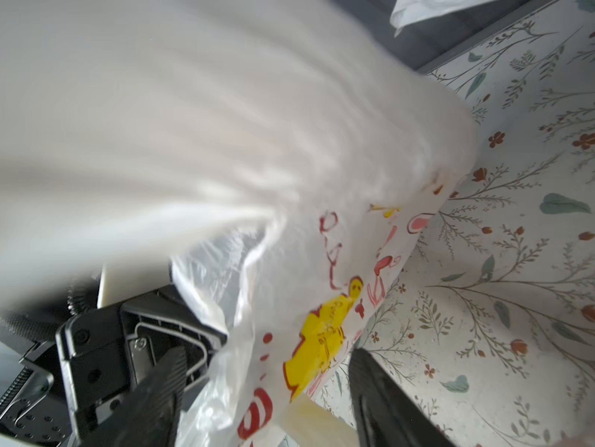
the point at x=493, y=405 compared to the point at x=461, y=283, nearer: the point at x=493, y=405
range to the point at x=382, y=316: 0.361 m
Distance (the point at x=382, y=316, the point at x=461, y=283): 0.111 m
